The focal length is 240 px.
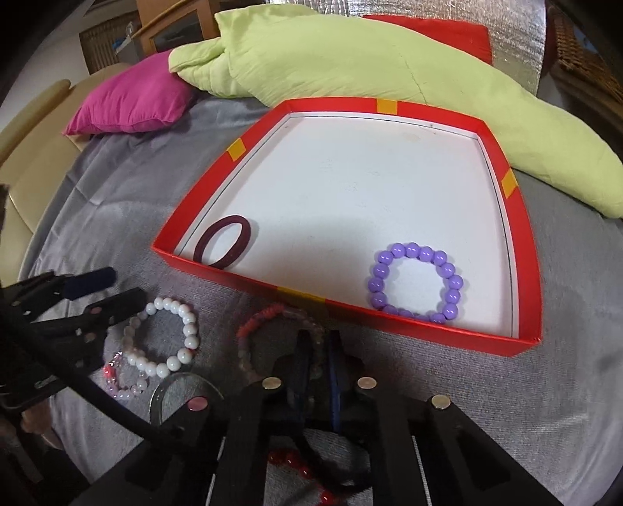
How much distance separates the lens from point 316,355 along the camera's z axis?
4.80 inches

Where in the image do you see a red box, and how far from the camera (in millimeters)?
(393, 323), 108 millimeters

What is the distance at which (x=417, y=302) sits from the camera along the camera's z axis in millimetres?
127

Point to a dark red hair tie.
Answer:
(222, 241)

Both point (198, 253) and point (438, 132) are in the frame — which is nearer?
point (198, 253)

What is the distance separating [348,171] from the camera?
0.195 meters

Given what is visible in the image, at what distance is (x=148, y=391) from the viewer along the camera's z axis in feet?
0.385

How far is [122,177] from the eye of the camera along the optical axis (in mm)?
317

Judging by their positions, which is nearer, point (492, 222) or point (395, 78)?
point (492, 222)

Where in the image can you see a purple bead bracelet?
[417, 282]

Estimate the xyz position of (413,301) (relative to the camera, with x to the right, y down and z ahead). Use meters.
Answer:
(0.055, 0.015, 0.127)

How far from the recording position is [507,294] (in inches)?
4.61

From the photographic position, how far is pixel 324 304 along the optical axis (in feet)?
0.375

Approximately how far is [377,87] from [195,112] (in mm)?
367

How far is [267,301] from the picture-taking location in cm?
14.5

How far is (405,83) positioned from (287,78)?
0.506ft

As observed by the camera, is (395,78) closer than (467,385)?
No

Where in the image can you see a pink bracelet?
[257,331]

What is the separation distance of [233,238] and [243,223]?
0.55 inches

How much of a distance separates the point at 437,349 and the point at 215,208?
0.208 meters

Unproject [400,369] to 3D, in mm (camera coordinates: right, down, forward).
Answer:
(44, 50, 113)
